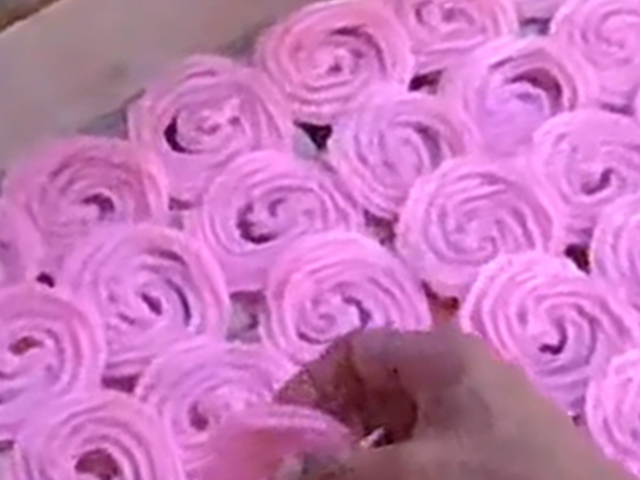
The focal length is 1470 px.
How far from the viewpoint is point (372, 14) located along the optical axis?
2.424 ft

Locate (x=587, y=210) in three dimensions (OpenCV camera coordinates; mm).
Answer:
(121, -13, 672)

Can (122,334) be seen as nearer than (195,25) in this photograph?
Yes

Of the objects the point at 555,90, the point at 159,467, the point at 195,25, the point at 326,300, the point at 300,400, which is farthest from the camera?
the point at 195,25

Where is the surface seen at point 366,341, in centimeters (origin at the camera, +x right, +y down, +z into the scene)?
(1.6, 3.5, 51.1)

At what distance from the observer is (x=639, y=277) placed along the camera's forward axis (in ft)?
2.135

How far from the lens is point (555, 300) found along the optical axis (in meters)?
0.641

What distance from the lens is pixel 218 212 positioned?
0.668m

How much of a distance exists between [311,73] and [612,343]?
20.0cm

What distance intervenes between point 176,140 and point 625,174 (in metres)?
0.210

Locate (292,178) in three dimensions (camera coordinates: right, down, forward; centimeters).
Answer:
(-1.3, -2.9, 68.1)

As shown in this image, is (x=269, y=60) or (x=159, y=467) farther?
(x=269, y=60)

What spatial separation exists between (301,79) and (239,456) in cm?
25.3

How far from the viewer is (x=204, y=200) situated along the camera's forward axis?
671 millimetres

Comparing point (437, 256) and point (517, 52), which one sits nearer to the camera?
point (437, 256)

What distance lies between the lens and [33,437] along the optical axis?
59.0 cm

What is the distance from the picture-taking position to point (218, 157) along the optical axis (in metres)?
0.685

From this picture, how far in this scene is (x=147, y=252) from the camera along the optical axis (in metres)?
0.653

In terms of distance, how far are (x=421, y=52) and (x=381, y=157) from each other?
0.227 ft

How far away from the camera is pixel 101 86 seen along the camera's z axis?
2.616ft

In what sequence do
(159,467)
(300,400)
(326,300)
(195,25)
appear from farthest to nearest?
(195,25) → (326,300) → (159,467) → (300,400)

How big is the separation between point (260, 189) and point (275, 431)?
0.186 meters
